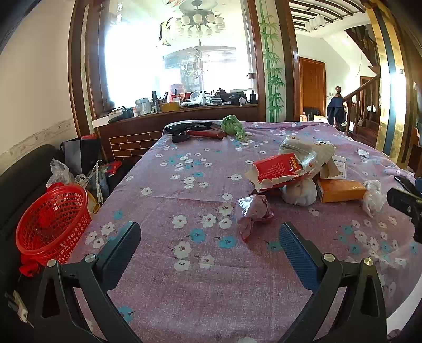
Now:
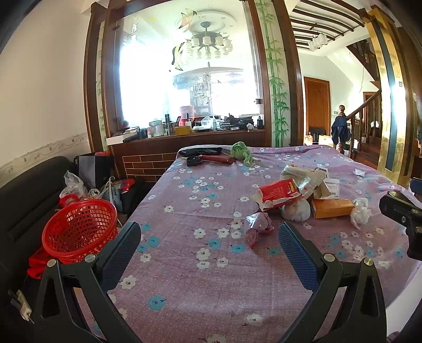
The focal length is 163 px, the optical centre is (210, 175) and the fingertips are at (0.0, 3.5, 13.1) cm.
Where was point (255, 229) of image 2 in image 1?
[249, 218]
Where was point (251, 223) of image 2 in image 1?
[245, 209]
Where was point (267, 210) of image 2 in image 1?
[265, 192]
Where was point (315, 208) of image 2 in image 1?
[322, 190]
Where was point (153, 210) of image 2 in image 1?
[129, 194]
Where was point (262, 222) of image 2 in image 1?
[259, 207]
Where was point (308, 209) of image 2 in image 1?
[314, 190]
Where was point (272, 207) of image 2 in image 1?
[271, 187]
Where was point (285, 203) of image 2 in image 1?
[287, 183]
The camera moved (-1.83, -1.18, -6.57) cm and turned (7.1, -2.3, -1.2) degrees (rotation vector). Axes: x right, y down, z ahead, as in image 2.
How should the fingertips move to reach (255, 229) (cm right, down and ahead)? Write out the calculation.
In image 1: (249, 218)
Lens distortion: too large to triangulate
Estimated depth ≈ 23.9 cm
Right of the camera ≈ 7.1 cm
Down from the camera ≈ 8.5 cm
From the fingertips = (right, down, depth) - fingertips = (7.1, 8.5, 23.9) - (0.0, 3.5, 13.1) = (7.1, 5.0, 10.8) cm
Between the fingers? no
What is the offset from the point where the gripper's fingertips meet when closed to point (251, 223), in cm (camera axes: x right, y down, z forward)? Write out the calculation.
In image 1: (245, 209)
Lens distortion: small
Corrected for the turn = (245, 209) rotated by (-7.1, 2.3, 1.2) degrees = (252, 232)
Parallax in y = 232 - 223 = 9 px, too small to triangulate
Estimated depth ≈ 24.6 cm
Right of the camera ≈ 6.7 cm
Down from the camera ≈ 7.7 cm
From the fingertips = (right, down, depth) - fingertips = (6.7, 7.7, 24.6) - (0.0, 3.5, 13.1) = (6.7, 4.2, 11.5) cm
Between the fingers? no
